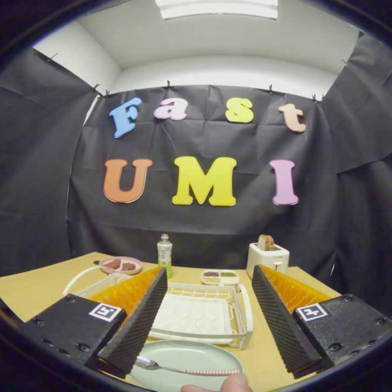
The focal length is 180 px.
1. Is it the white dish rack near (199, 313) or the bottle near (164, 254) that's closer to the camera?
The white dish rack
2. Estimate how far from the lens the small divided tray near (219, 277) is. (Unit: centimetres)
64.0 cm
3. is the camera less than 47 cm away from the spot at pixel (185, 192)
No
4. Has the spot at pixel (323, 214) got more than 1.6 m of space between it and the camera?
No
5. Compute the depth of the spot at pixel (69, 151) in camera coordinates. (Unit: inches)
33.9 in
